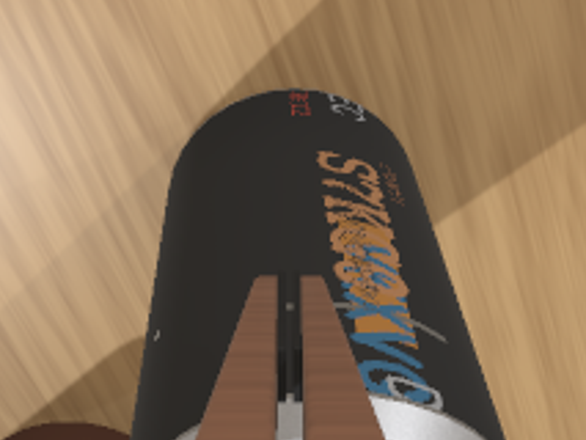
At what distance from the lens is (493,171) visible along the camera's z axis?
247 millimetres

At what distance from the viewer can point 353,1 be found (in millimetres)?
221

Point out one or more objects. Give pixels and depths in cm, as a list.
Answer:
- can (397, 317): 15.0 cm

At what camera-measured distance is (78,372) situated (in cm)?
27.5

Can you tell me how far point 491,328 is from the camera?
274 mm

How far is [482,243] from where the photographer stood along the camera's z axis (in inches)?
10.17

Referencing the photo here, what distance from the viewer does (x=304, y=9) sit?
0.728ft

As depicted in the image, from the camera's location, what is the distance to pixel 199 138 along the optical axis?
8.85 inches

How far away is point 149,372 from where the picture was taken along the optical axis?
0.16m
